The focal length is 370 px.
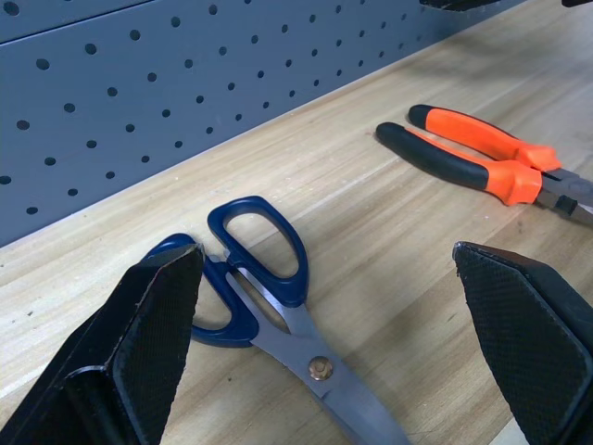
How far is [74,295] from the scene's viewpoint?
0.640 feet

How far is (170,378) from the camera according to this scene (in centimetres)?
7.7

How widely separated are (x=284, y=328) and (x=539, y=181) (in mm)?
174

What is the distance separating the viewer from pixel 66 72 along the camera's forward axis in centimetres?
19.1

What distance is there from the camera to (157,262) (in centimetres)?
8.1

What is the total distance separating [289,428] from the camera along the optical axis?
0.508 feet

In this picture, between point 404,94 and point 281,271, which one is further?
point 404,94

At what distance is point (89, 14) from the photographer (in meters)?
0.18

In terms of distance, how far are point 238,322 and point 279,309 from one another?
2.2 centimetres

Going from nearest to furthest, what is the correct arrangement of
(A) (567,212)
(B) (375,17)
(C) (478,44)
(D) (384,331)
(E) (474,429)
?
(E) (474,429), (D) (384,331), (A) (567,212), (B) (375,17), (C) (478,44)

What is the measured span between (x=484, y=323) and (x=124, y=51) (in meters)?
0.22

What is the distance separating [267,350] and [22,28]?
191mm

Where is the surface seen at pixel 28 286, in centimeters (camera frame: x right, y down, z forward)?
(-14.9, 3.4, 20.1)

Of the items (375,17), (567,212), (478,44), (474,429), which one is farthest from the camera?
(478,44)

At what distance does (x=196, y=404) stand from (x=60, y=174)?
161 mm

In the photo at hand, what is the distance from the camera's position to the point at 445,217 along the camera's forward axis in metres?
0.23

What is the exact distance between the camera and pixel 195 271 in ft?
0.32

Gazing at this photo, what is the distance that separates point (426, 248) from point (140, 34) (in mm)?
202

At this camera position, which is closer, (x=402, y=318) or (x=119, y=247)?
(x=402, y=318)

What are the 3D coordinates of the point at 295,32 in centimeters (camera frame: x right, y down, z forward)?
(-0.1, -14.0, 26.4)

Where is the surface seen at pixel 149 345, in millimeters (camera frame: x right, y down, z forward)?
(-28, 23, 68)

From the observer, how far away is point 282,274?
204 mm

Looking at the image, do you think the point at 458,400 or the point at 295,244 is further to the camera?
the point at 295,244
